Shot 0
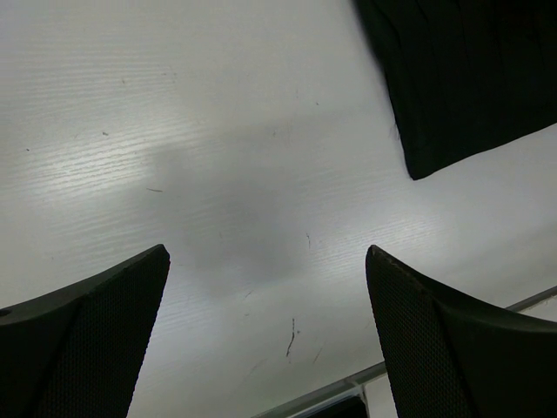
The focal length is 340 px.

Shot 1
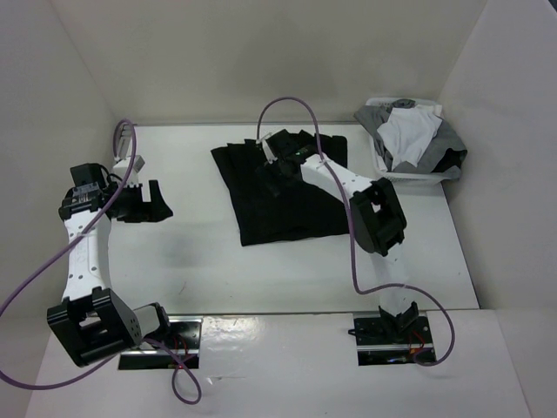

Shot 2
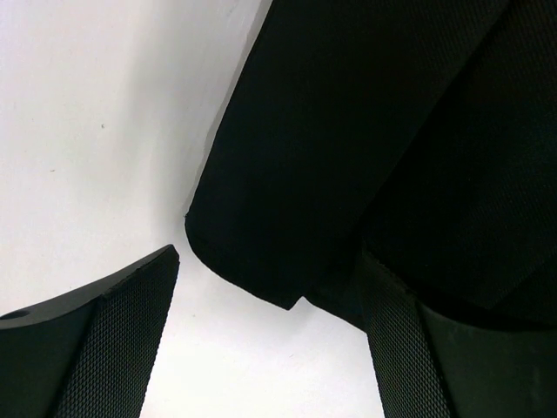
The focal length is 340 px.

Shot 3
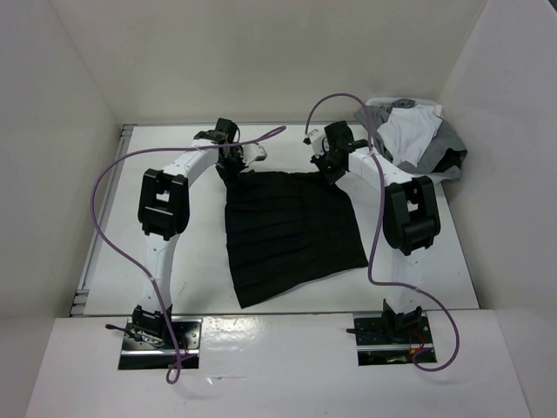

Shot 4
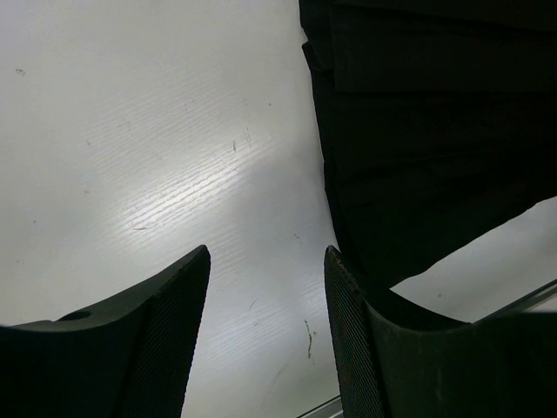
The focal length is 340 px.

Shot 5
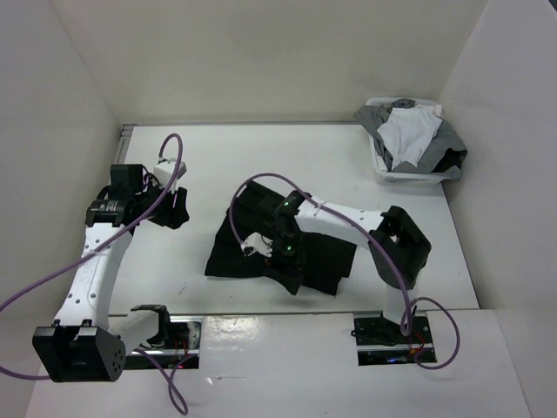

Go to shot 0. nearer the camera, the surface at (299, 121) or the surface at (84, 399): surface at (84, 399)
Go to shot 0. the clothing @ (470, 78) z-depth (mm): 345
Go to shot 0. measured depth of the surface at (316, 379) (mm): 358
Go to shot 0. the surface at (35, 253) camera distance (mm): 262
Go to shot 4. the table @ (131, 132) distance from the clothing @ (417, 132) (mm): 256
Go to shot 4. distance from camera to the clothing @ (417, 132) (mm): 303
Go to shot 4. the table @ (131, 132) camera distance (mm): 305
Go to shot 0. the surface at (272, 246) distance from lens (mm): 322
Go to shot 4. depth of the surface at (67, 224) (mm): 310
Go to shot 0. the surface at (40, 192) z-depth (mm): 258
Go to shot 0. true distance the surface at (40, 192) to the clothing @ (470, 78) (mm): 405
